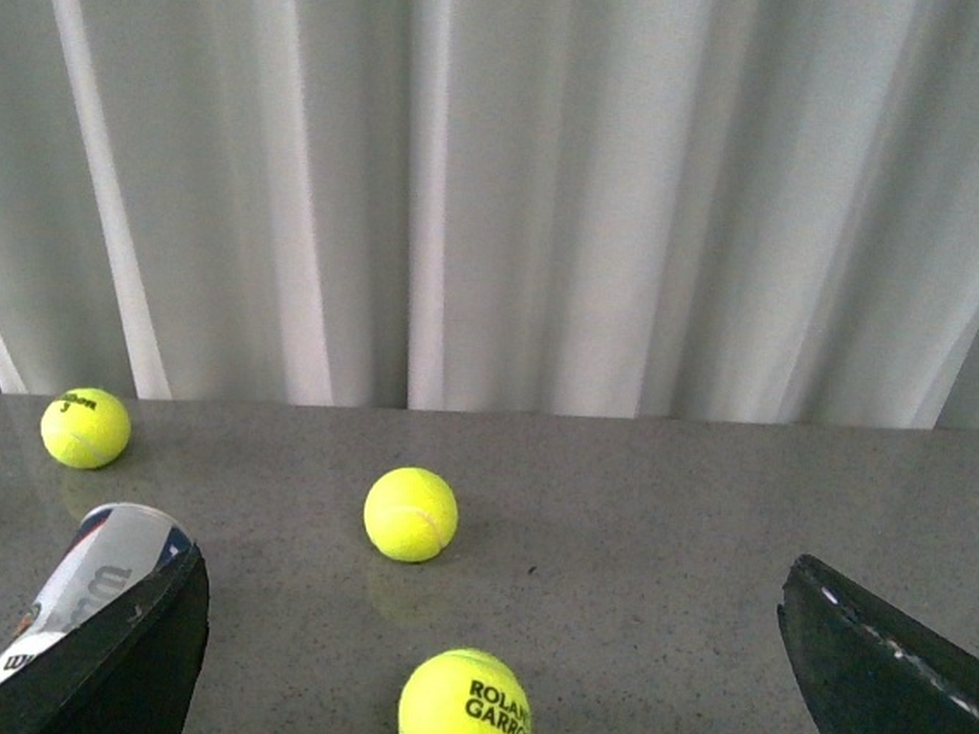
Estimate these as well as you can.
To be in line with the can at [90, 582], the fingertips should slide 19.1 cm to the left.
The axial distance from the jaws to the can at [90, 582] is 19.8 cm.
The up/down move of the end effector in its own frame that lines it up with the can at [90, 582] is 19.4 cm down.
